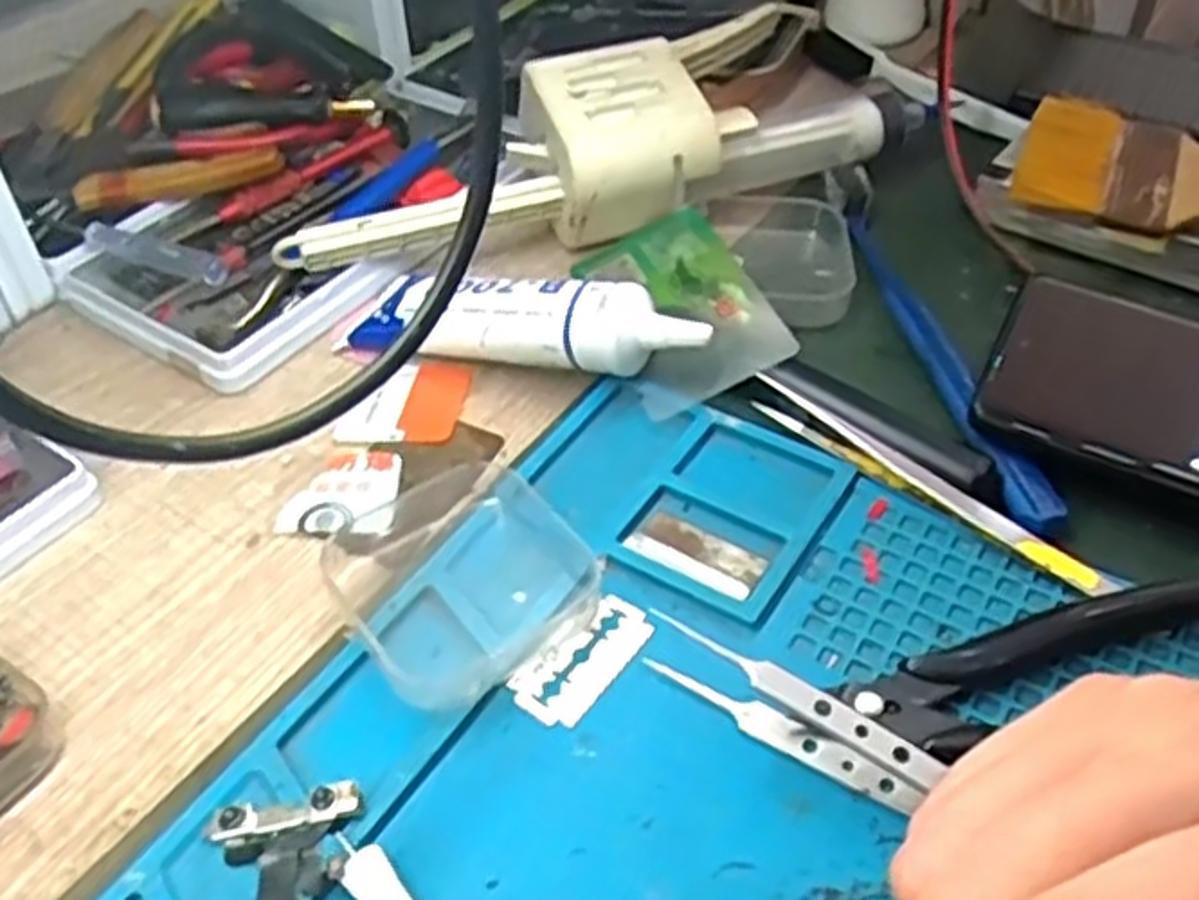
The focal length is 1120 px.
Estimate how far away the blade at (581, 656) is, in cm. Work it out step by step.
Edge pixels: (631, 603), (529, 715)
True span ≈ 4.0 cm
Span in pixels = sqrt((631 - 529)^2 + (715 - 603)^2) = 151 px
Depth = focal length * true span / span in pixels = 1120 * 4.0 / 151 = 29.7 cm
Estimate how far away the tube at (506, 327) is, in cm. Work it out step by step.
Edge pixels: (375, 304), (710, 338)
True span ≈ 11.2 cm
Span in pixels = sqrt((710 - 375)^2 + (338 - 304)^2) = 337 px
Depth = focal length * true span / span in pixels = 1120 * 11.2 / 337 = 37.2 cm
